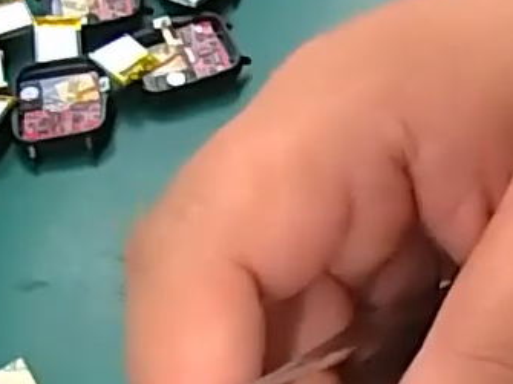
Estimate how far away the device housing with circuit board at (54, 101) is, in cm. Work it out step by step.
Endpoints: (15, 100), (109, 100)
Actual size: about 3.7 cm
Size in the image = 109 - 15 = 94 px
Focal length: about 900 px
Distance = focal length * actual size / size in the image = 900 * 3.7 / 94 = 35.4 cm
